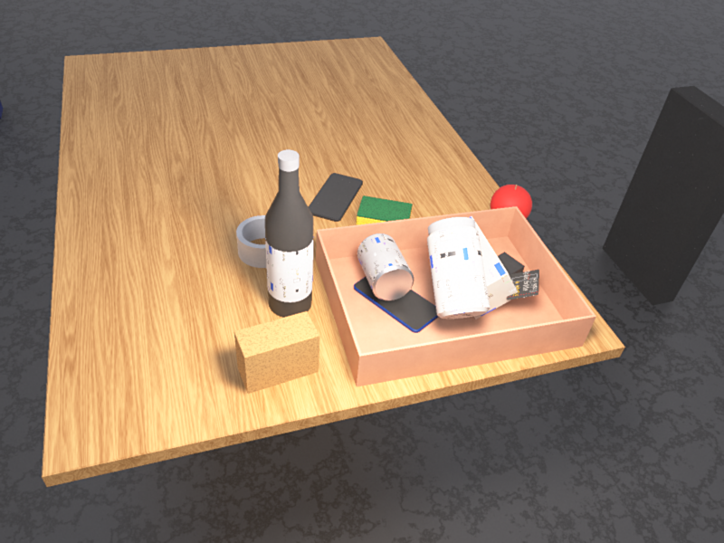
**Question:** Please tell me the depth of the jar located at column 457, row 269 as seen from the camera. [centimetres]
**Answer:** 98.3 centimetres

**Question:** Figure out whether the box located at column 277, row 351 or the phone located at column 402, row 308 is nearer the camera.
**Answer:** The box

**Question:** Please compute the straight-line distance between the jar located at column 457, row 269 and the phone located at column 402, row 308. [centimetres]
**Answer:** 15.8 centimetres

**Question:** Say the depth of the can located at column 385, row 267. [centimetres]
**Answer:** 105.5 centimetres

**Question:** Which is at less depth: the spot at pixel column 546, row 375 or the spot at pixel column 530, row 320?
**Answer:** The spot at pixel column 530, row 320

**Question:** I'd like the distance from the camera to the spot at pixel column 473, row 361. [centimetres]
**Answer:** 102.3 centimetres

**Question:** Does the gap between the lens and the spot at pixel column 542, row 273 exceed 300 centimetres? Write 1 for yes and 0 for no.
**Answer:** 0

